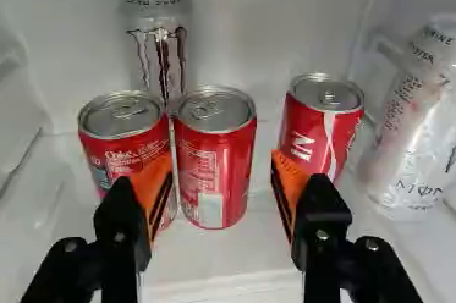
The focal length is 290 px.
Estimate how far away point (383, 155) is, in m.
0.224
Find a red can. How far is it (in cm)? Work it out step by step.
Location: (323, 105)
Opposite edges: (283, 111), (354, 136)
Apparent size = √((354 − 283)² + (136 − 111)²) = 75 px
Physical size ≈ 5.3 cm
Depth = focal length × physical size ÷ apparent size = 290 × 5.3 ÷ 75 = 20.5 cm
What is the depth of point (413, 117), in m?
0.195
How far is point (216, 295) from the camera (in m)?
0.350
